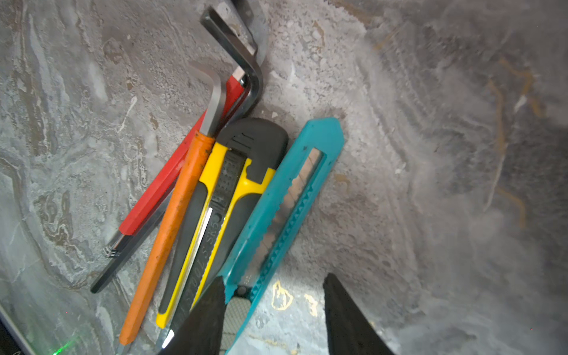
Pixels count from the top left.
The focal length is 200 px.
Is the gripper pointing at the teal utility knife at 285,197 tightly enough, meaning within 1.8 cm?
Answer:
No.
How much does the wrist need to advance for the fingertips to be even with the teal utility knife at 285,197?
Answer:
0.032 m.
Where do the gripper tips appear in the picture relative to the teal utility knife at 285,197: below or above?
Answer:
Below.
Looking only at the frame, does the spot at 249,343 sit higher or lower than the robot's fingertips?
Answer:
Lower.
